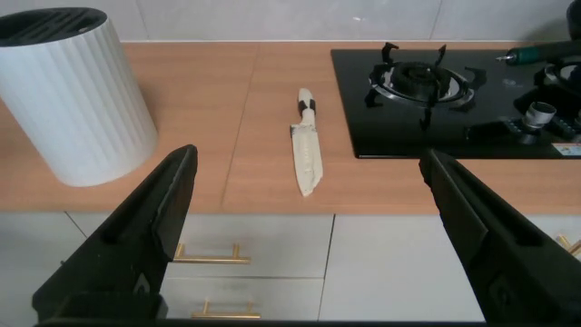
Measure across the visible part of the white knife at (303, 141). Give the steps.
Actual size ≈ 4.0 cm
Endpoints: (293, 143), (318, 140)
Apparent size = √((318 - 293)² + (143 - 140)²) = 25 px
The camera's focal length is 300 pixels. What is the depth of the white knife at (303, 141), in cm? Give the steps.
Distance from the camera = focal length · actual size / apparent size = 300 · 4.0 / 25 = 48.0 cm
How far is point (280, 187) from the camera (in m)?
0.414
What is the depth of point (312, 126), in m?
0.501
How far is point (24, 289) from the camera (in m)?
0.641
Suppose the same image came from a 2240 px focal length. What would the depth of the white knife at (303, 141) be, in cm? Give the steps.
Distance from the camera = focal length · actual size / apparent size = 2240 · 4.0 / 25 = 358.4 cm
